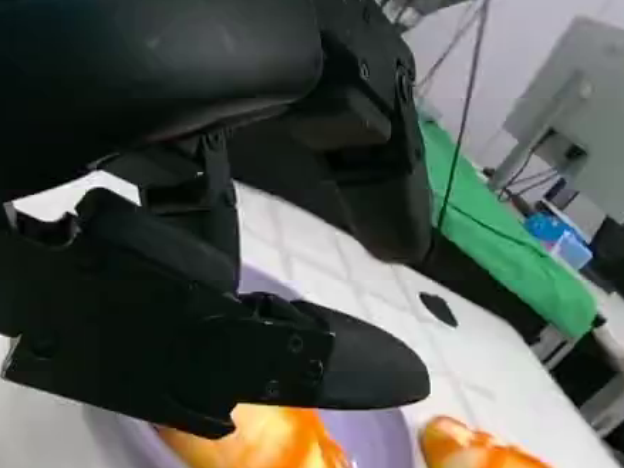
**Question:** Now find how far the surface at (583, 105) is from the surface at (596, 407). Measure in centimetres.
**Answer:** 64.1cm

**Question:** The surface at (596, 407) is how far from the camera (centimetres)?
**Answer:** 105.6cm

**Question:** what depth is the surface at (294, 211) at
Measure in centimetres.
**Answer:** 63.6cm

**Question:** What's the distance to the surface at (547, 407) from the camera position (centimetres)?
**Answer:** 60.8cm

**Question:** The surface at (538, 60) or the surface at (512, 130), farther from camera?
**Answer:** the surface at (538, 60)

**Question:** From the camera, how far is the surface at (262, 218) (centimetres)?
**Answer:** 56.0cm

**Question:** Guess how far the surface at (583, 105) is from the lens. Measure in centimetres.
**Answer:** 120.9cm

